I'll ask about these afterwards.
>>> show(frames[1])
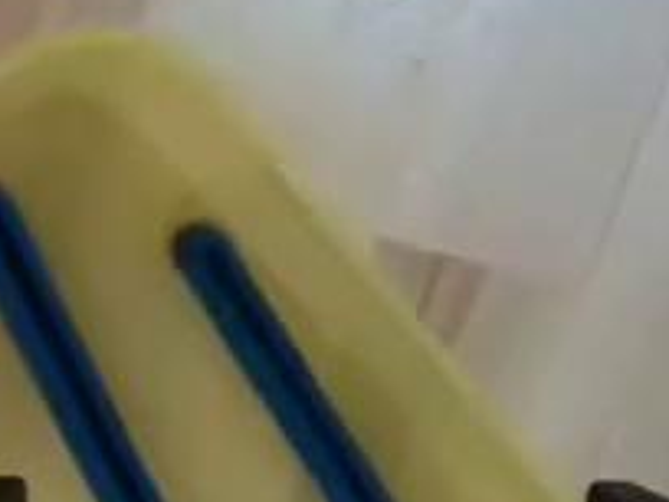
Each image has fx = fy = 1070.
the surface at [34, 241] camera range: 18.0 centimeters
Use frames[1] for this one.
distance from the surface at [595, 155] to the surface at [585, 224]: 1.3 centimeters
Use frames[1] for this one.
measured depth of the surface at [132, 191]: 18.3 centimeters
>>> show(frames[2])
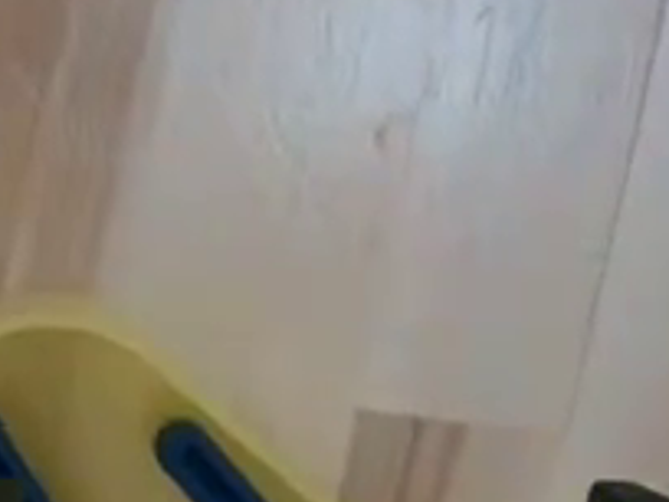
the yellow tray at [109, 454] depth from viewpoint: 19.2 centimeters
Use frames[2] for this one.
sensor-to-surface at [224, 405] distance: 19.6 centimeters
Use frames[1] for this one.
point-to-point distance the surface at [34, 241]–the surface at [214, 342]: 3.8 centimeters
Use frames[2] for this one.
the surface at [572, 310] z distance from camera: 21.3 centimeters
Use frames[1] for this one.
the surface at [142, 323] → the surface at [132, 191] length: 2.4 centimeters
